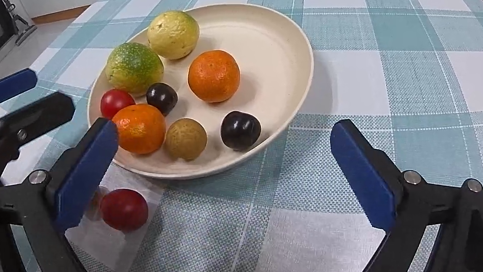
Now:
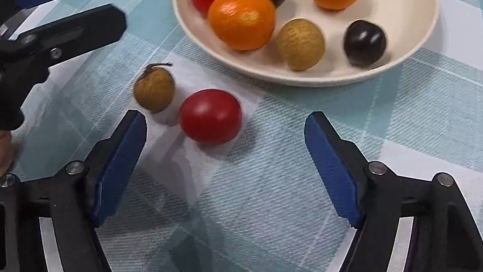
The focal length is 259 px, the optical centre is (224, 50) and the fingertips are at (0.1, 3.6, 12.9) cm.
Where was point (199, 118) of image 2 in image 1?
[114, 212]
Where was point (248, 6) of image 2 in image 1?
[136, 120]
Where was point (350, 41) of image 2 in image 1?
[226, 132]
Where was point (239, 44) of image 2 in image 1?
[136, 151]
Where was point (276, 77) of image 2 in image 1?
[164, 176]
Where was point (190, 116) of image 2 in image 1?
[107, 211]
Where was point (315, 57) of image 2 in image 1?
[197, 152]
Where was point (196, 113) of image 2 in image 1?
[111, 209]
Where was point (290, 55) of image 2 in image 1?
[178, 152]
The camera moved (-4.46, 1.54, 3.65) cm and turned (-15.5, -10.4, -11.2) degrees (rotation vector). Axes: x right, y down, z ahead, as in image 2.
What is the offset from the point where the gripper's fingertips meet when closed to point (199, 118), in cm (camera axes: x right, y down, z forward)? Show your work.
Match in image 1: (114, 212)
Lens distortion: too large to triangulate
Estimated depth ≈ 11.8 cm
Right of the camera = (x − centre x) × depth ÷ focal length = (199 − 224) × 11.8 ÷ 259 = -1.1 cm
Down from the camera = (y − centre y) × depth ÷ focal length = (118 − 50) × 11.8 ÷ 259 = 3.1 cm
Offset = (right, down, depth) − fingertips = (-1.1, 3.1, 11.8) − (0.1, 3.6, 12.9) = (-1.2, -0.5, -1.1) cm
Would the fingertips close on that exact spot? yes
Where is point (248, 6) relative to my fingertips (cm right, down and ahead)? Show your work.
Match in image 1: (136, 120)
Lens distortion: too large to triangulate
Estimated depth ≈ 13.8 cm
Right of the camera = (x − centre x) × depth ÷ focal length = (248 − 224) × 13.8 ÷ 259 = 1.3 cm
Down from the camera = (y − centre y) × depth ÷ focal length = (6 − 50) × 13.8 ÷ 259 = -2.3 cm
Offset = (right, down, depth) − fingertips = (1.3, -2.3, 13.8) − (0.1, 3.6, 12.9) = (1.2, -5.9, 0.9) cm
Would the fingertips close on that exact spot? no
